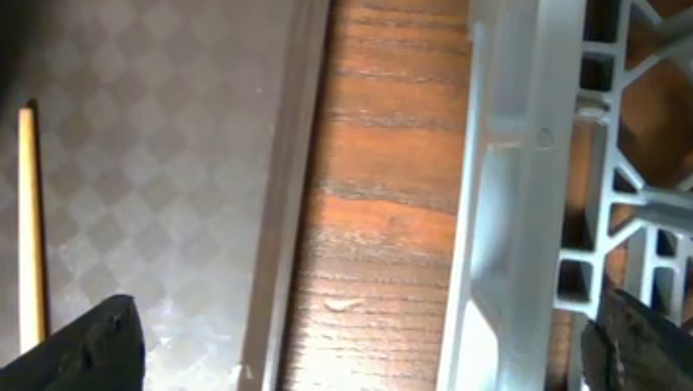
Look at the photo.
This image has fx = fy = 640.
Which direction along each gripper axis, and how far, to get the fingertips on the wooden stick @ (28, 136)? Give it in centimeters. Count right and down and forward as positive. [-12.0, 3.2, 13.5]
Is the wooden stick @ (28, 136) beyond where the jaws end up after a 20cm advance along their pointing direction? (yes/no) No
